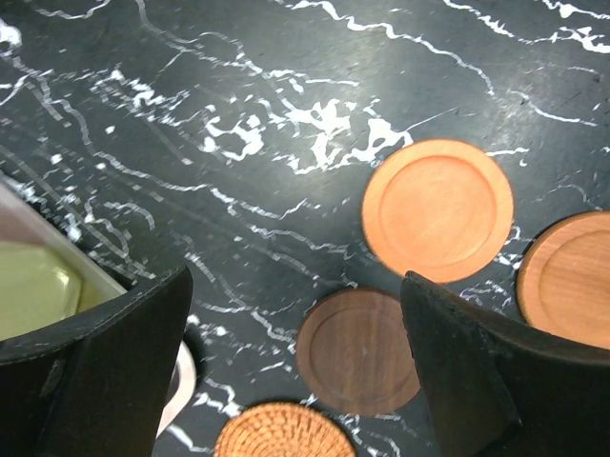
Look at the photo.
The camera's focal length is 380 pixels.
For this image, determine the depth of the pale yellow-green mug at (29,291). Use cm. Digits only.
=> 22.3
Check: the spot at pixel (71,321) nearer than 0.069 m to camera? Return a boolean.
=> False
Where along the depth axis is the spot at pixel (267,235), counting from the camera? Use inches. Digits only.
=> 10.0
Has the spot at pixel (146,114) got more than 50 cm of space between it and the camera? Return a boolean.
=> False
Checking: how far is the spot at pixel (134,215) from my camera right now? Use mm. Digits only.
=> 265
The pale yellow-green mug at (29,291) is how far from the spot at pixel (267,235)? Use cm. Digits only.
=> 14.9
